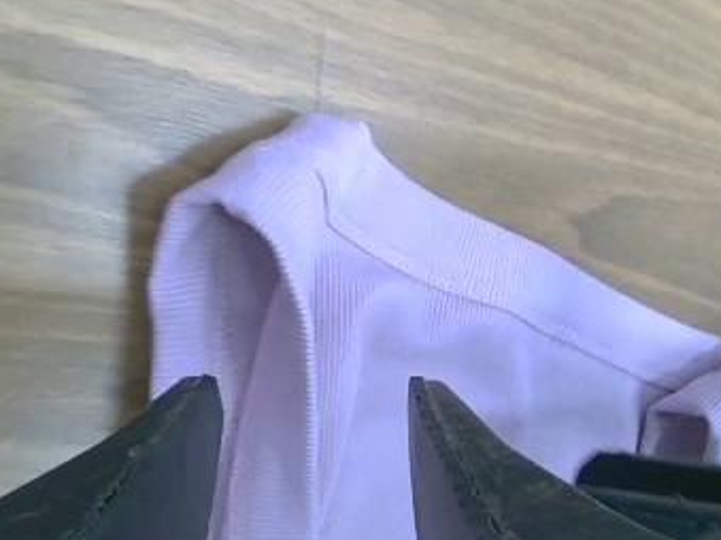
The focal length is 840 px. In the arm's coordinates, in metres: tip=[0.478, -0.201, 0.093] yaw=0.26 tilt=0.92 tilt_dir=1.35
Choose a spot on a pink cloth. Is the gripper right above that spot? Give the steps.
Pink cloth: at (320, 281)
Spot straight below the gripper: (193, 348)
Gap right in the image ≈ 0.035 m
Gap up in the image ≈ 0.015 m
Image right, in the arm's axes = (cos(yaw), sin(yaw)) = (cos(0.26), sin(0.26)) = (0.966, 0.257)
Image up, in the arm's axes = (-sin(yaw), cos(yaw)) = (-0.257, 0.966)
Move = gap right * image right + gap up * image up = 0.035 * (0.966, 0.257) + 0.015 * (-0.257, 0.966) = (0.030, 0.023) m
New position = tip + move = (0.478, -0.201) + (0.030, 0.023) = (0.508, -0.178) m
Length of the move = sqrt(0.030^2 + 0.023^2) = 0.038 m
Lined up (within 0.02 m)? 0.038 >= 0.02, so no
